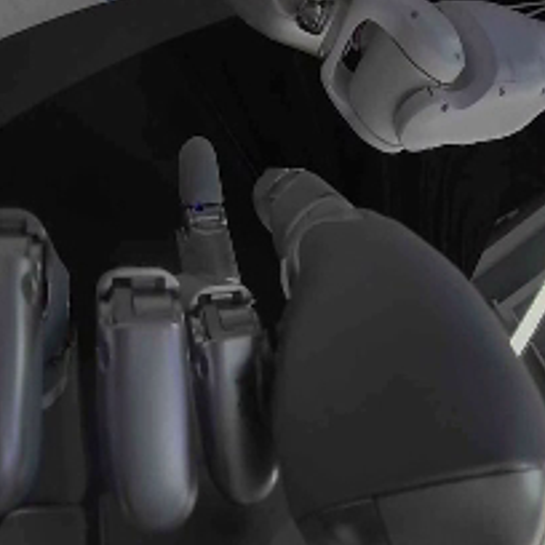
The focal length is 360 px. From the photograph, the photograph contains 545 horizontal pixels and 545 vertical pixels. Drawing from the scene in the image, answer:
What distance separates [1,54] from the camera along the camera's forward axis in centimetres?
23.6

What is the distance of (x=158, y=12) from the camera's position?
1.415 feet

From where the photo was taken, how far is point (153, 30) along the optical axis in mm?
471

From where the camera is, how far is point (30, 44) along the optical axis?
26.2 cm

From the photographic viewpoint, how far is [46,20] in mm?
253

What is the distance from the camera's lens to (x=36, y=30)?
0.253 metres

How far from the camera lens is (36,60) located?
28.9cm

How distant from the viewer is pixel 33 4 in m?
0.215

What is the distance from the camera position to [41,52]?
0.939 ft
